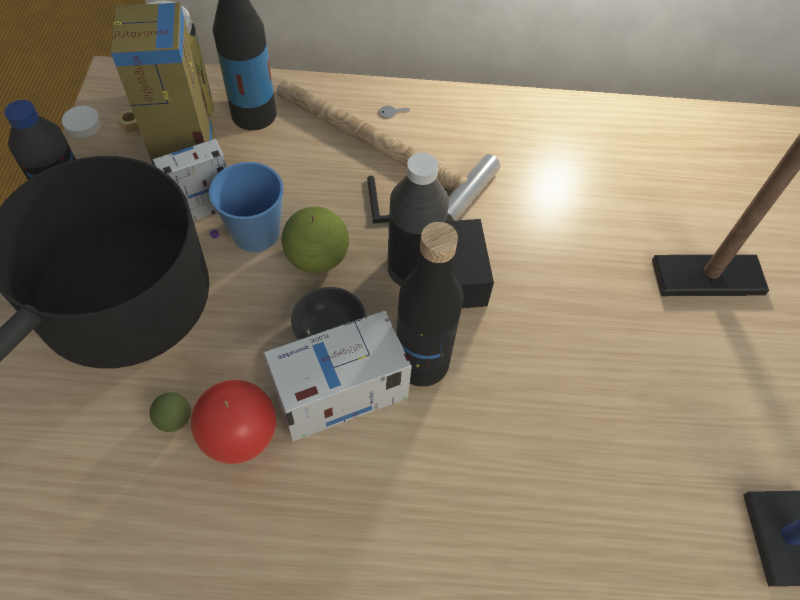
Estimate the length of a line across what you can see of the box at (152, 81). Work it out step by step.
True size ≈ 8.7 cm
Edge pixels: (124, 88), (197, 70)
Size in the image = √((197 - 124)² + (88 - 70)²) = 75 px
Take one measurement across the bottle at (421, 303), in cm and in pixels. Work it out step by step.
True size ≈ 5.7 cm
Edge pixels: (399, 302), (461, 306)
Size in the image = √((461 - 399)² + (306 - 302)²) = 62 px
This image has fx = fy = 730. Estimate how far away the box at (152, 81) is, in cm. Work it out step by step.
Depth = focal length · true size / size in the image = 730 · 8.7 / 75 = 84.7 cm
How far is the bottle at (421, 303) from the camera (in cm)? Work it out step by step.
Depth = focal length · true size / size in the image = 730 · 5.7 / 62 = 67.1 cm
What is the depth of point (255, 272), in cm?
84.9
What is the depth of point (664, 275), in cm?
85.0
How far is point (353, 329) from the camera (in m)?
0.725
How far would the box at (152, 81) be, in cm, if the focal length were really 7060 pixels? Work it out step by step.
Depth = focal length · true size / size in the image = 7060 · 8.7 / 75 = 819.0 cm
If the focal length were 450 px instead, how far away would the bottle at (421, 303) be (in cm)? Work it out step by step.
Depth = focal length · true size / size in the image = 450 · 5.7 / 62 = 41.4 cm
